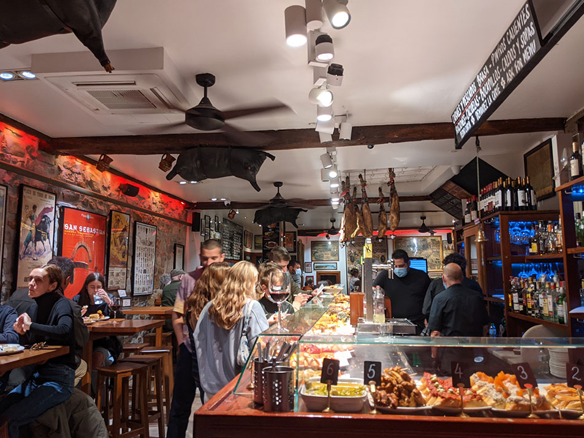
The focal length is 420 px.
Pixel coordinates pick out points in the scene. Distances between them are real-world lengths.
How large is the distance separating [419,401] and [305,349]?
55 cm

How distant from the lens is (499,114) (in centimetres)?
484

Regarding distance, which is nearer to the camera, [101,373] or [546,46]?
[546,46]

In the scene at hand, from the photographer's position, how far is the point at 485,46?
11.1 feet

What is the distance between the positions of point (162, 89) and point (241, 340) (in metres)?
2.26

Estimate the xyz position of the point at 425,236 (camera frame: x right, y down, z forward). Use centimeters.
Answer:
(467, 62, 1469)

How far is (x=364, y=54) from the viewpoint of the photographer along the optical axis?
137 inches

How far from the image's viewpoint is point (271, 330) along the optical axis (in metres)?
2.42

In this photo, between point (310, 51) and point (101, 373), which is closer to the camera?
point (310, 51)

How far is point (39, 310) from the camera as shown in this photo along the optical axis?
3605 millimetres

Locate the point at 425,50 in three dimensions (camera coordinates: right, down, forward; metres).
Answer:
(1.10, -1.39, 3.46)

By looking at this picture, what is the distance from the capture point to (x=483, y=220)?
626cm

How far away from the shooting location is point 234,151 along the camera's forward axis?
5.30m

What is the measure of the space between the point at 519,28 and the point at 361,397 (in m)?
2.58

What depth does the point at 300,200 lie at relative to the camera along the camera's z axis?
34.4 ft

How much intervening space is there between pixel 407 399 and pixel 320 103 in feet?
7.93

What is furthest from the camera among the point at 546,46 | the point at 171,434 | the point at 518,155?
the point at 518,155

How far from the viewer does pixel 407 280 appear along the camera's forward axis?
5575 mm

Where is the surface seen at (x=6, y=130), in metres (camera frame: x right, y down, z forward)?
(-3.37, -1.04, 4.96)

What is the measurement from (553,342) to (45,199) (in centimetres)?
588

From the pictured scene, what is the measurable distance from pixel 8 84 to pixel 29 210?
5.98 ft

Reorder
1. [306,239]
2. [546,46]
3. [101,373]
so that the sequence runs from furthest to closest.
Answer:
[306,239]
[101,373]
[546,46]

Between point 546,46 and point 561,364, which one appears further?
point 546,46
